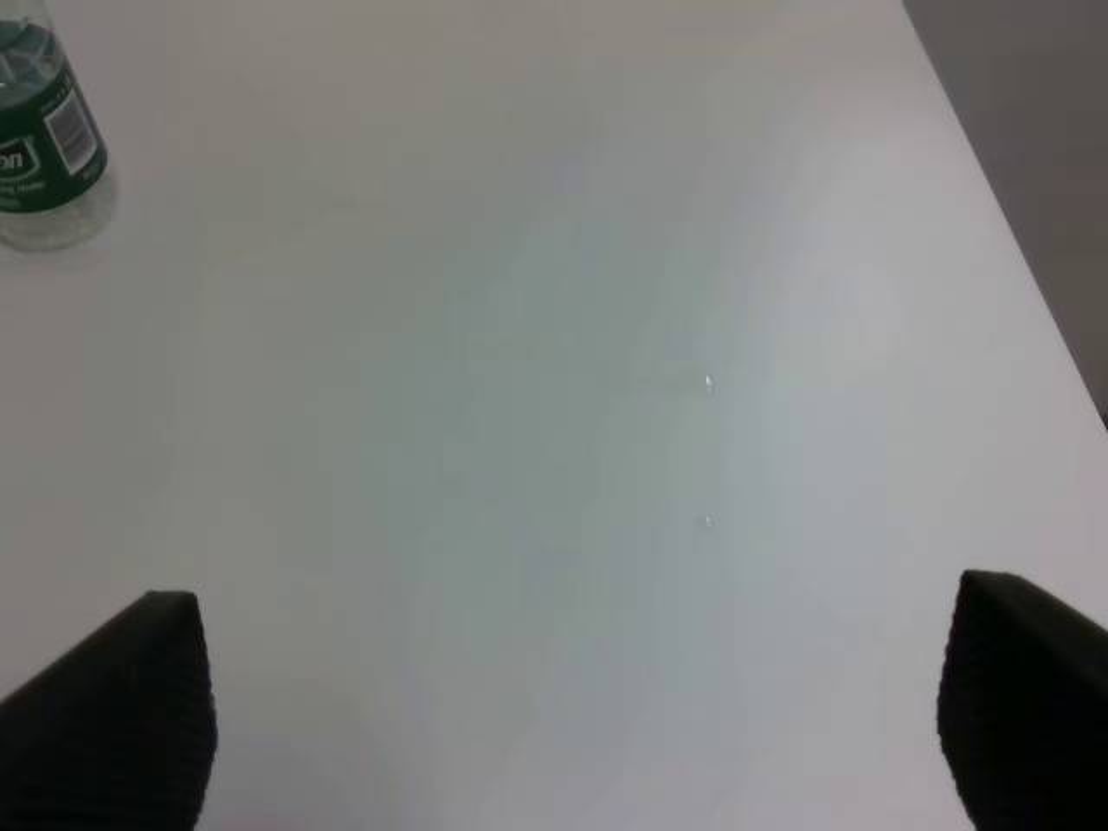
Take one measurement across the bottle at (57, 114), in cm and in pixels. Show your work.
True span ≈ 8.7 cm
Opposite edges: (57, 40), (57, 248)
Apparent span = 248 - 40 = 208 px
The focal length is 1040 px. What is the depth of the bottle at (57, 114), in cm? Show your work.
Depth = focal length * true span / apparent span = 1040 * 8.7 / 208 = 43.5 cm
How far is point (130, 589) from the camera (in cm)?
37.2
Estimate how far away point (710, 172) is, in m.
0.51
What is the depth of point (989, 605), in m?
0.11
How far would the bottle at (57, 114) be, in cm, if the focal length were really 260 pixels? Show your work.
Depth = focal length * true span / apparent span = 260 * 8.7 / 208 = 10.9 cm
